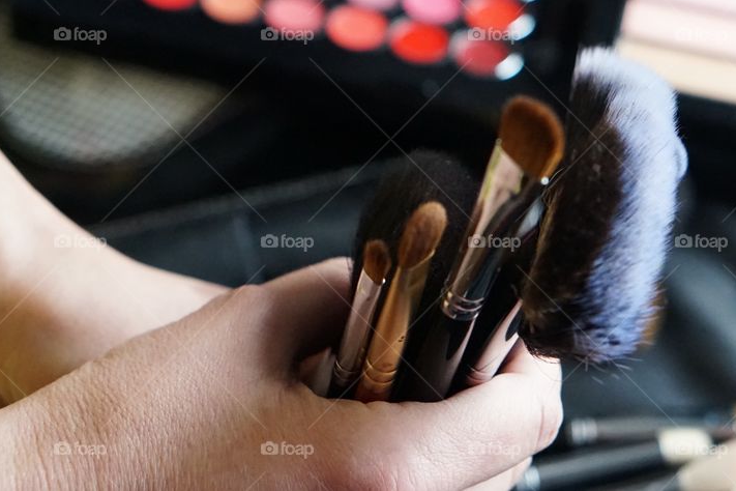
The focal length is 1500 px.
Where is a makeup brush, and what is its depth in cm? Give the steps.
Location: (607, 217)
Endpoints: (579, 359), (635, 64)
Size in pixels = sqrt((635 - 579)^2 + (359 - 64)^2) = 300 px
True size ≈ 6.0 cm
Depth = focal length * true size / size in pixels = 1500 * 6.0 / 300 = 30.0 cm
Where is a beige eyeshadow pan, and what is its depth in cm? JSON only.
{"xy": [722, 77], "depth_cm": 47.9}
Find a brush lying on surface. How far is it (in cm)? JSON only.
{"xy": [653, 426], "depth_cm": 41.2}
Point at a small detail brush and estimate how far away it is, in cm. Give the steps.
Location: (483, 234)
Endpoints: (421, 400), (543, 104)
Size in pixels = sqrt((543 - 421)^2 + (400 - 104)^2) = 320 px
True size ≈ 6.4 cm
Depth = focal length * true size / size in pixels = 1500 * 6.4 / 320 = 30.0 cm
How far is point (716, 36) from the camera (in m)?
0.489
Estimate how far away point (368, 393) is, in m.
0.327
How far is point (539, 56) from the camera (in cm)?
48.2
